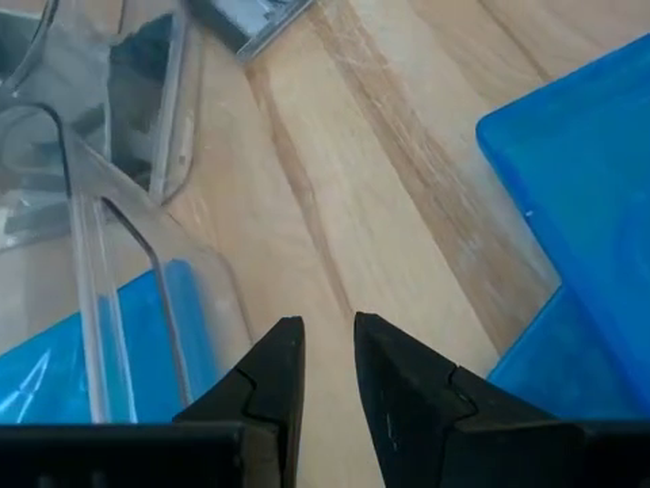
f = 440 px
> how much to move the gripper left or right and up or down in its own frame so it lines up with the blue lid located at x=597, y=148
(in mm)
97 mm right and 37 mm up
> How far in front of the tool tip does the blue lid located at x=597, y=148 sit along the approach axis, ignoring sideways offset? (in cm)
5.4 cm
